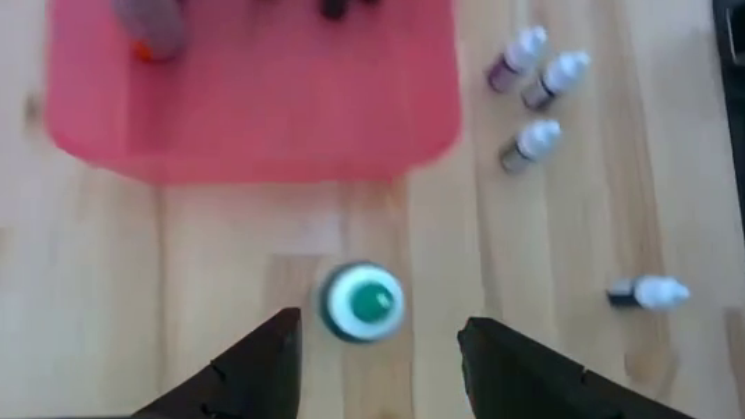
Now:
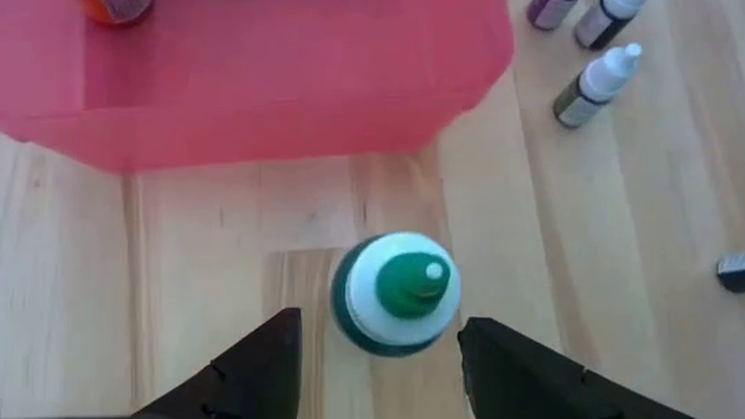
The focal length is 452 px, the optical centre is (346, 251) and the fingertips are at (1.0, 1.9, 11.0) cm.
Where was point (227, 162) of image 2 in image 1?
[240, 180]
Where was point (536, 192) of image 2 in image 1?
[480, 222]
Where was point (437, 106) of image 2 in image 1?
[403, 162]
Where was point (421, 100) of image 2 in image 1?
[393, 161]
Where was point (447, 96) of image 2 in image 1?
[410, 158]
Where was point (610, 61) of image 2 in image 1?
[538, 134]
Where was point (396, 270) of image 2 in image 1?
[362, 294]
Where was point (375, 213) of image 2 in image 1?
[355, 229]
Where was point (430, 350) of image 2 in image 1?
[385, 342]
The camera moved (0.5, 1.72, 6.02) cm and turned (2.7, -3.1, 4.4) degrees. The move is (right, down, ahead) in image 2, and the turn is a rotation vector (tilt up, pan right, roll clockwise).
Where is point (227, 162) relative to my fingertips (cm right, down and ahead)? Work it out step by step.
Same point in image 1: (240, 180)
Lens distortion: small
Without the rotation = (240, 180) rotated by (-2.7, 3.1, -4.4) degrees = (262, 210)
Shift in y = 210 - 162 = 48 px
Pixels from centre = 210 - 251 = -41 px
Depth = (focal length * move down - pixels from centre * move ahead) / shift = (452 * 1.72 - (-41) * 6.02) / 48 = (777.44 - (-246.82)) / 48 = 1024.26 / 48 = 21.3 cm
Right of the camera = (x - centre x) * depth / focal length = (227 - 346) * 21.3 / 452 = -5.6 cm
Down from the camera = (y - centre y) * depth / focal length = (162 - 251) * 21.3 / 452 = -4.2 cm
From the fingertips = (right, down, depth) - fingertips = (-5.6, -4.2, 21.3) - (1.0, 1.9, 11.0) = (-6.6, -6.1, 10.3) cm
Between the fingers? no
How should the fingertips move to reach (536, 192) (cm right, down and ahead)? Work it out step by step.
Same point in image 1: (480, 222)
Lens distortion: small
Without the rotation = (480, 222) rotated by (-2.7, 3.1, -4.4) degrees = (505, 232)
Shift in y = 232 - 192 = 40 px
Pixels from centre = 232 - 251 = -19 px
Depth = (focal length * move down - pixels from centre * move ahead) / shift = (452 * 1.72 - (-19) * 6.02) / 40 = (777.44 - (-114.38)) / 40 = 891.82 / 40 = 22.3 cm
Right of the camera = (x - centre x) * depth / focal length = (536 - 346) * 22.3 / 452 = 9.4 cm
Down from the camera = (y - centre y) * depth / focal length = (192 - 251) * 22.3 / 452 = -2.9 cm
From the fingertips = (right, down, depth) - fingertips = (9.4, -2.9, 22.3) - (1.0, 1.9, 11.0) = (8.4, -4.8, 11.3) cm
Between the fingers? no
